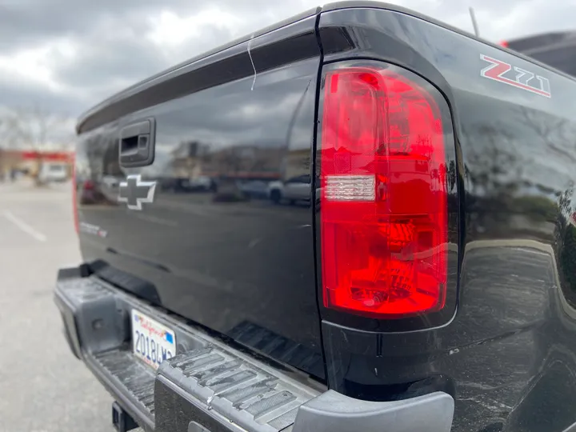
<question>How much distance lies between the spot at pixel column 98, row 335 and the taillight housing at column 382, row 194, point to point? Use a full sentence.</question>
<answer>Measured point to point, the spot at pixel column 98, row 335 and the taillight housing at column 382, row 194 are 98 centimeters apart.</answer>
<question>The license plate at column 151, row 340 and the z71 badge: which one is nearer to the camera? Use a full sentence.</question>
<answer>Between the license plate at column 151, row 340 and the z71 badge, the one that comes first in depth is the z71 badge.</answer>
<question>Would the spot at pixel column 442, row 53 be farther from the viewpoint than the spot at pixel column 98, row 335? True or false?</question>
<answer>False</answer>
<question>Okay, the spot at pixel column 502, row 58 versus the spot at pixel column 183, row 342: which one's closer to the camera? Use a full sentence.</question>
<answer>Of the spot at pixel column 502, row 58 and the spot at pixel column 183, row 342, the lower depth value goes to the spot at pixel column 502, row 58.</answer>
<question>Measure the z71 badge at column 516, row 78 to the license plate at column 151, row 340, straight line. Use a full sentence.</question>
<answer>The z71 badge at column 516, row 78 and the license plate at column 151, row 340 are 101 centimeters apart.</answer>
<question>Does the taillight housing at column 382, row 194 lie beyond 200 centimeters of the camera? True or false?</question>
<answer>False</answer>
<question>The spot at pixel column 183, row 342 from the spot at pixel column 502, row 58, distance? Reply in plain English.</question>
<answer>Straight-line distance, the spot at pixel column 183, row 342 to the spot at pixel column 502, row 58: 90 centimeters.</answer>
